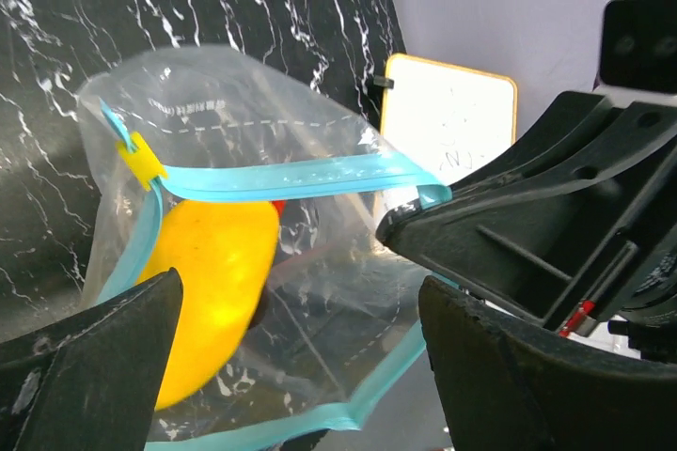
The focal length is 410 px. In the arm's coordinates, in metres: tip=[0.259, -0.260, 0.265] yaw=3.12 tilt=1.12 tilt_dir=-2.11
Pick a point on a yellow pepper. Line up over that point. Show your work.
Yellow pepper: pixel (217, 239)
Where the gripper would land: (219, 272)
Offset right in the image ≈ 0.000 m
Offset up in the image ≈ 0.015 m
Image right, in the arm's axes = (cos(yaw), sin(yaw)) = (cos(3.12), sin(3.12)) = (-1.000, 0.022)
Image up, in the arm's axes = (-sin(yaw), cos(yaw)) = (-0.022, -1.000)
Move = offset right × image right + offset up × image up = 0.000 × (-1.000, 0.022) + 0.015 × (-0.022, -1.000) = (0.000, -0.015) m
New position = tip + move = (0.259, -0.260) + (0.000, -0.015) = (0.259, -0.275) m
Distance to move = √(0.000² + (-0.015)²) = 0.015 m
Already lined up (within 0.02 m)? 0.015 < 0.02, so yes
